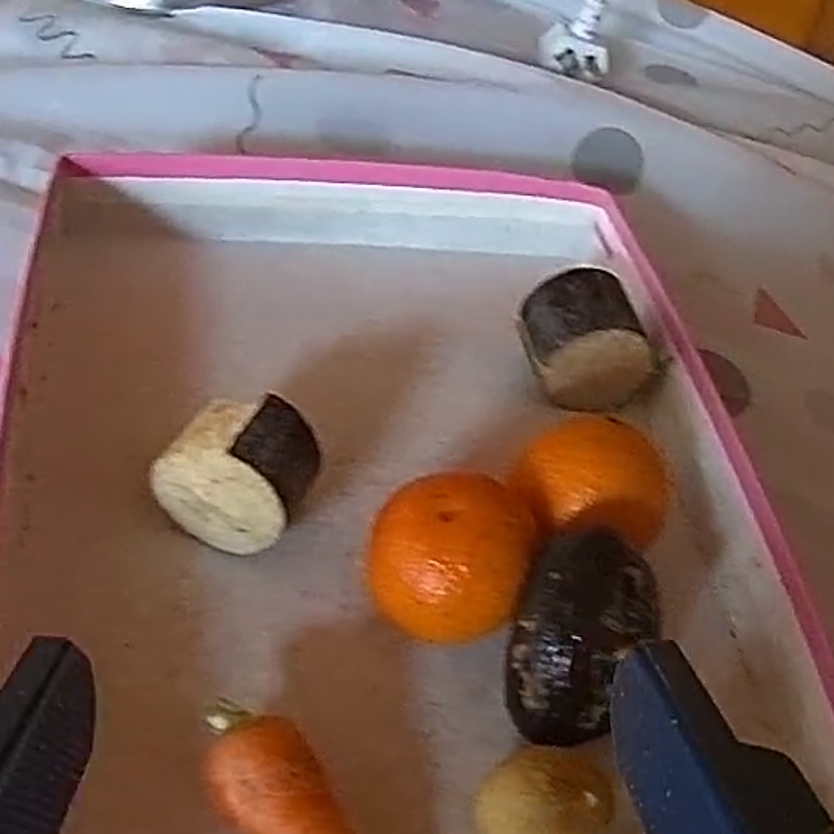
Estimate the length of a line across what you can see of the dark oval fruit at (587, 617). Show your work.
Physical size ~ 4.6 cm
Endpoints: (522, 738), (627, 544)
Size in the image = sqrt((627 - 522)**2 + (738 - 544)**2) = 221 px
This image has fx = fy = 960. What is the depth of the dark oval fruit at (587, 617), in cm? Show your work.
Depth = focal length * physical size / size in the image = 960 * 4.6 / 221 = 20.0 cm
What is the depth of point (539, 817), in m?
0.170
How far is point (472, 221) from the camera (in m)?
0.314
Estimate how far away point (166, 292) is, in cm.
28.3
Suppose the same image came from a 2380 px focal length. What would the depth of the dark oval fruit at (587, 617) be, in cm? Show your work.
Depth = focal length * physical size / size in the image = 2380 * 4.6 / 221 = 49.5 cm
